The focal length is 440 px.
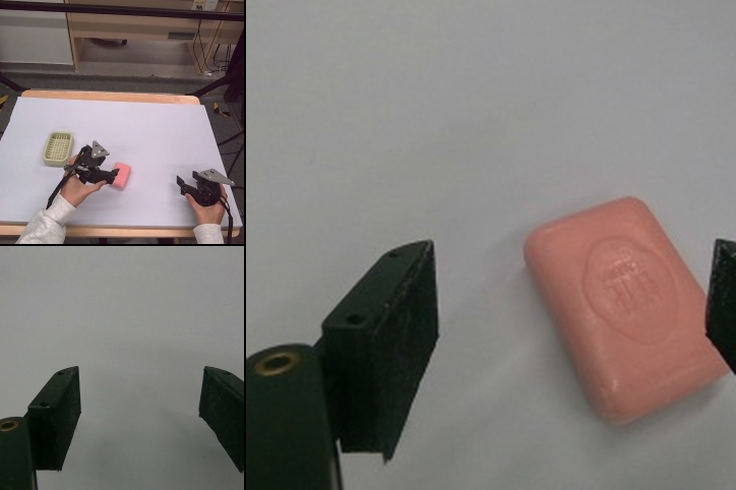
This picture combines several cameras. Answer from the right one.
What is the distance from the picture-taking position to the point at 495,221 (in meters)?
0.204

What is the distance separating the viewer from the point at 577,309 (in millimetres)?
155

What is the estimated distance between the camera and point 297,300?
191 mm

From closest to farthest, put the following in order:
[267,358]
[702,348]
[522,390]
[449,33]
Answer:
[267,358] < [702,348] < [522,390] < [449,33]

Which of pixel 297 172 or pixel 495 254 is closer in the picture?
pixel 495 254

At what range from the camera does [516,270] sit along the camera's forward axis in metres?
0.192

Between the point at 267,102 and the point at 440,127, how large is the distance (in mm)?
96

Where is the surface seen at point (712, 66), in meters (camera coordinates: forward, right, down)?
(0.244, 0.127, -0.103)

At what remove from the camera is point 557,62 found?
0.826 ft

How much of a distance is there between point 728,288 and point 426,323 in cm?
6.4

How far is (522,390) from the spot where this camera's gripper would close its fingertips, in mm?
74

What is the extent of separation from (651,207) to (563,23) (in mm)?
138

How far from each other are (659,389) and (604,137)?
13.2cm

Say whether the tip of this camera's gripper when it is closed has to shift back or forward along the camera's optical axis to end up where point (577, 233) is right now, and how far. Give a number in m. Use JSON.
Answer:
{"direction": "forward", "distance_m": 0.056}

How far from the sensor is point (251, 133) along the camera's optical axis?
0.778ft

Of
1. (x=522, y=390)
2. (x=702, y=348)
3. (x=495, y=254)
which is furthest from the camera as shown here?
(x=495, y=254)

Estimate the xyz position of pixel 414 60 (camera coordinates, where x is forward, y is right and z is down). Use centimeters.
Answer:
(25.8, -4.3, -10.6)

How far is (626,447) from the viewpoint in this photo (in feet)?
0.511

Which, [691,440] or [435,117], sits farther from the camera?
[435,117]

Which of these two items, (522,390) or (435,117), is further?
(435,117)

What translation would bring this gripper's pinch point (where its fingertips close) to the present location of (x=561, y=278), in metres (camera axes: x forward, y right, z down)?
(0.049, 0.007, 0.005)

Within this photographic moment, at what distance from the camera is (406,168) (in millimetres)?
221

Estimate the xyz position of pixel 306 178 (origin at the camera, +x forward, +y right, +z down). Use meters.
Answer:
(0.222, -0.089, -0.032)

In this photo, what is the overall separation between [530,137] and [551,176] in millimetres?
26

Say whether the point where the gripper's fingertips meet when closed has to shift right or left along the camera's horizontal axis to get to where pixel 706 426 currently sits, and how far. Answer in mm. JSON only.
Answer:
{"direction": "right", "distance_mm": 61}

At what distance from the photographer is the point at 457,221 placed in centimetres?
20.5

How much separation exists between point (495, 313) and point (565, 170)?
8.0 centimetres
